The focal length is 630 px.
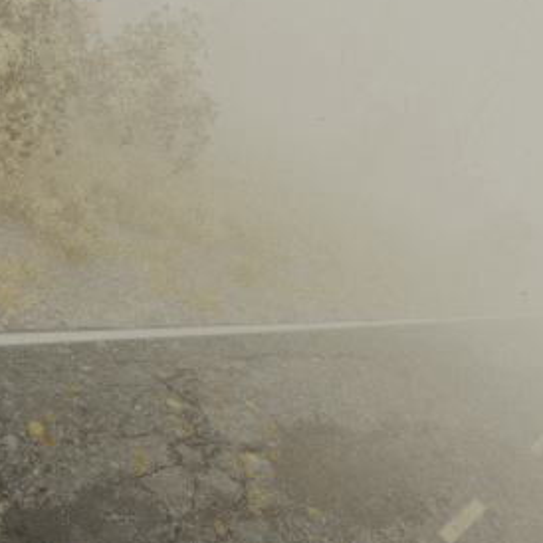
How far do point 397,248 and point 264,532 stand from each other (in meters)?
16.4

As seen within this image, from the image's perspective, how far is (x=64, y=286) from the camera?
760 centimetres

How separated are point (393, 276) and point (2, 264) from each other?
12.7 meters

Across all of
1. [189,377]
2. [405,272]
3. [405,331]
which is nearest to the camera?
[189,377]

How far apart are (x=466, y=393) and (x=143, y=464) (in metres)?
8.13

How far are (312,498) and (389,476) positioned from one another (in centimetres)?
159

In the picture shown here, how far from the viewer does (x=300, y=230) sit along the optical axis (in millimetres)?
15943

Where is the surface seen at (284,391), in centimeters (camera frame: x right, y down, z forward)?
(17, 145, 798)

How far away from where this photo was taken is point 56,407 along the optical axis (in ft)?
17.8

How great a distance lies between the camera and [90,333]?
22.2 feet

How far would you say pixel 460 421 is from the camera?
1051cm

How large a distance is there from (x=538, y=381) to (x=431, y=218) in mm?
22429

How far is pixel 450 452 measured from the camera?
916 centimetres

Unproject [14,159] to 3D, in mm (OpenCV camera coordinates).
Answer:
(-3655, -1622, 8985)

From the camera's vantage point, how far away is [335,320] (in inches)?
474

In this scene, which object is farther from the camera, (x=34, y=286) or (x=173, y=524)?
(x=34, y=286)

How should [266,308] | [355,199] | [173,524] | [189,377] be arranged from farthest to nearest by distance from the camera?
[355,199] > [266,308] > [189,377] > [173,524]

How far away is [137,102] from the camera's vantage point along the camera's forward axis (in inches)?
509

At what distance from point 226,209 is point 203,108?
2.52 metres

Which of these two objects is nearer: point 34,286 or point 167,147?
point 34,286

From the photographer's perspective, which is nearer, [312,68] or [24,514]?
[24,514]

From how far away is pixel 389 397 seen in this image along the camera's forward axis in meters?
9.70
